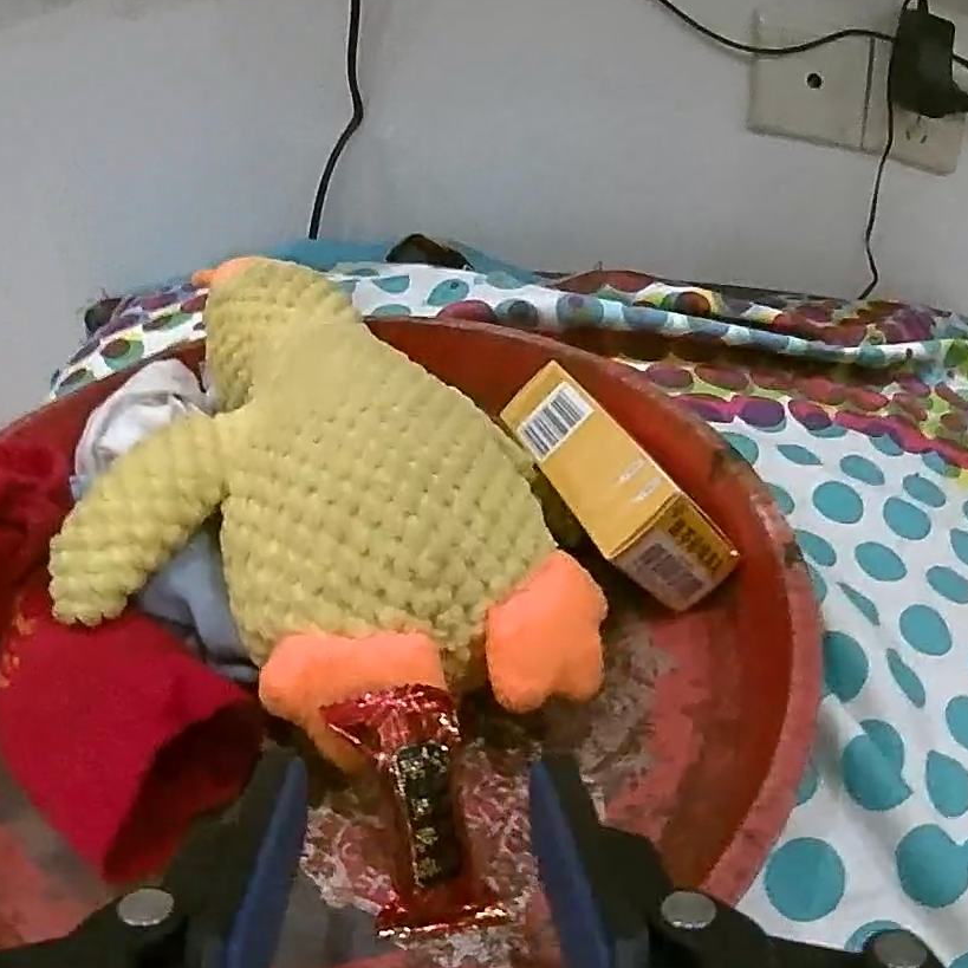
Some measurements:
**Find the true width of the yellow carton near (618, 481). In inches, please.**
around 1.2 in

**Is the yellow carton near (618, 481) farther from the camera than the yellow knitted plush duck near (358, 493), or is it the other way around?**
the yellow carton

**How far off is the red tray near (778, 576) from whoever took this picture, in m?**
around 0.203 m

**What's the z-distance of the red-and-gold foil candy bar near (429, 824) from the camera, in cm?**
around 16.0 cm

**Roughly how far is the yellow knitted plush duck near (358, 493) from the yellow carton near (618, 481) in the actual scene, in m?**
around 0.086 m

